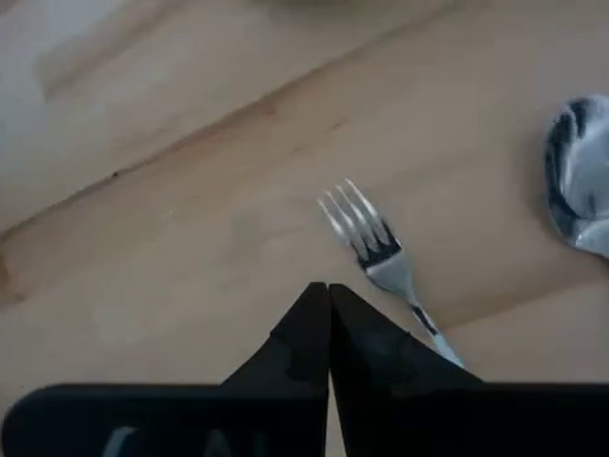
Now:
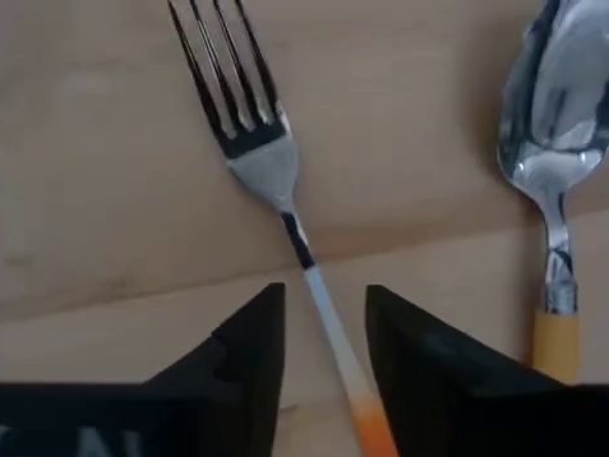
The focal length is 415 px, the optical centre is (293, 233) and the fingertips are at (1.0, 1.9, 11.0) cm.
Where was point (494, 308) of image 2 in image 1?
out of view
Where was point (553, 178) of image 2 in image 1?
out of view
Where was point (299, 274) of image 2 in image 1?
[429, 341]
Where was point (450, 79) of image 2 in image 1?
[504, 184]
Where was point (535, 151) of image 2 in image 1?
[585, 222]
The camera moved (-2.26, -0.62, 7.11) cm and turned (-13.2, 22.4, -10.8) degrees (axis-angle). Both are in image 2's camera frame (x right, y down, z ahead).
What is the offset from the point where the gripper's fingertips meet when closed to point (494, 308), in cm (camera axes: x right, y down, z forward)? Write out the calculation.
Match in image 1: out of view, so can't triangulate
Depth ~ 14.4 cm
Right of the camera = (x - centre x) * depth / focal length = (494 - 293) * 14.4 / 415 = 7.0 cm
Down from the camera = (y - centre y) * depth / focal length = (308 - 233) * 14.4 / 415 = 2.6 cm
From the fingertips = (right, down, depth) - fingertips = (7.0, 2.6, 14.4) - (1.0, 1.9, 11.0) = (6.0, 0.7, 3.4) cm
Would the fingertips close on that exact spot? no
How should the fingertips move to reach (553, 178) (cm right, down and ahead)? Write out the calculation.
Match in image 1: out of view, so can't triangulate
Depth ~ 13.0 cm
Right of the camera ~ 8.3 cm
Down from the camera ~ -1.8 cm
From the fingertips = (right, down, depth) - fingertips = (8.3, -1.8, 13.0) - (1.0, 1.9, 11.0) = (7.3, -3.7, 2.0) cm
Would the fingertips close on that exact spot? no
